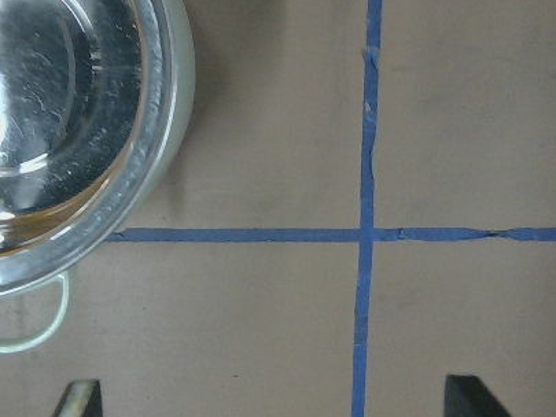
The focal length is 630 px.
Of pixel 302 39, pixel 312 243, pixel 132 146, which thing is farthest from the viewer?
pixel 312 243

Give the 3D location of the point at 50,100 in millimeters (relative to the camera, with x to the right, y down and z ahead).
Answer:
(-144, -68, 389)

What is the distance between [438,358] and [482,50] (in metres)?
0.228

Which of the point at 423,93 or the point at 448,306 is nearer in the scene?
the point at 423,93

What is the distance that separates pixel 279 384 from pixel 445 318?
0.132 metres

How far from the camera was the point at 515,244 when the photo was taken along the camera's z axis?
0.479 meters

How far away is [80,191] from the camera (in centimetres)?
39.5

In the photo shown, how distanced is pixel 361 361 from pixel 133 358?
169 millimetres

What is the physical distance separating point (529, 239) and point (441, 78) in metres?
0.135

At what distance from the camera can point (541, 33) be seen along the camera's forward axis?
44.6cm

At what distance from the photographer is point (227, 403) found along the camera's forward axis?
19.13 inches

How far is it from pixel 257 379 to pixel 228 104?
0.206 metres

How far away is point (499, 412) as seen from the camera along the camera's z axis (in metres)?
0.135

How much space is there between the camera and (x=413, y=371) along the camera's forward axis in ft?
1.617

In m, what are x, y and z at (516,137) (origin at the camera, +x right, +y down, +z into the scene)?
(0.168, -0.051, 0.461)

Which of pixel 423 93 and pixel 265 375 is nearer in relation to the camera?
pixel 423 93

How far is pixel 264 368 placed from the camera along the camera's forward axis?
0.482 m

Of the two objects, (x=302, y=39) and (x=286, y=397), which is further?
(x=286, y=397)

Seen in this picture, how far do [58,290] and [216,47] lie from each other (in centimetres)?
20.9

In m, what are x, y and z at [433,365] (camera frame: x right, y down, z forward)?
(0.115, 0.117, 0.493)

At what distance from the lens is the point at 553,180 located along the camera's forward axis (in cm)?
47.1

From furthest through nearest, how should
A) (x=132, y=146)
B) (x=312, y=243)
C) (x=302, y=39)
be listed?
(x=312, y=243)
(x=302, y=39)
(x=132, y=146)

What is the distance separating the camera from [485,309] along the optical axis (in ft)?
1.599
